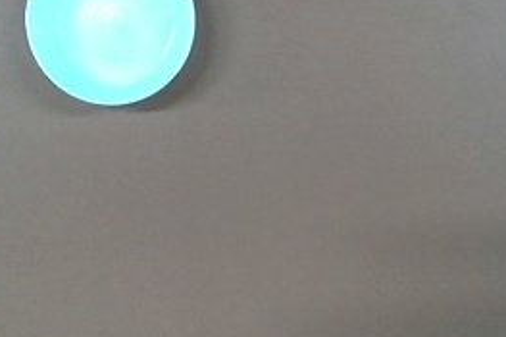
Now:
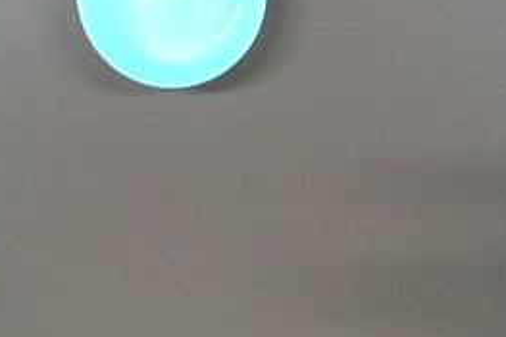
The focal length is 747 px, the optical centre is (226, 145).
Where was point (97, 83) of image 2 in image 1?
[46, 104]
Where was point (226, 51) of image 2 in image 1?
[161, 72]
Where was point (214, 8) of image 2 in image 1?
[151, 35]
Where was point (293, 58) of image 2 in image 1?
[223, 78]
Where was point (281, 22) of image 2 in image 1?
[211, 46]
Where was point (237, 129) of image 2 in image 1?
[174, 144]
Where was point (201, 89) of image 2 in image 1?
[141, 107]
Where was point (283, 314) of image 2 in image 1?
[221, 313]
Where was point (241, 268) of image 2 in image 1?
[181, 271]
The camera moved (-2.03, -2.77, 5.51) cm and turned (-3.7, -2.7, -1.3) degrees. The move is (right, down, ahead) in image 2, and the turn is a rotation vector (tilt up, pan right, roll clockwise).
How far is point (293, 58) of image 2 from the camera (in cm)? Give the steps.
Match in image 1: (223, 78)
Lens distortion: small
With the camera's turn undone = (223, 78) rotated by (3.7, 2.7, 1.3) degrees = (260, 29)
Disparity in x = 260 - 293 = -33 px
Pixels from centre = 260 - 226 = 34 px
Depth = (focal length * move right - pixels from centre * move ahead) / disparity = (747 * (-2.03) - 34 * 5.51) / (-33) = (-1516.41 - 187.34) / (-33) = -1703.75 / (-33) = 51.6 cm
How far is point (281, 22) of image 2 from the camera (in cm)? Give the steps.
Match in image 1: (211, 46)
Lens distortion: small
With the camera's turn undone = (211, 46) rotated by (3.7, 2.7, 1.3) degrees = (249, -4)
Disparity in x = 249 - 281 = -32 px
Pixels from centre = 249 - 226 = 23 px
Depth = (focal length * move right - pixels from centre * move ahead) / disparity = (747 * (-2.03) - 23 * 5.51) / (-32) = (-1516.41 - 126.73) / (-32) = -1643.14 / (-32) = 51.3 cm
